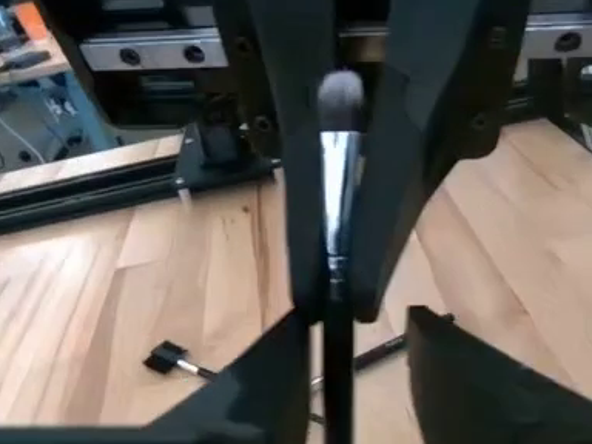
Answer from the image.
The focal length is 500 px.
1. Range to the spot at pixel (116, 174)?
About 610 millimetres.
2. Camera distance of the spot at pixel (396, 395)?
About 299 millimetres.
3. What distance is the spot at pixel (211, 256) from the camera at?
About 460 millimetres.
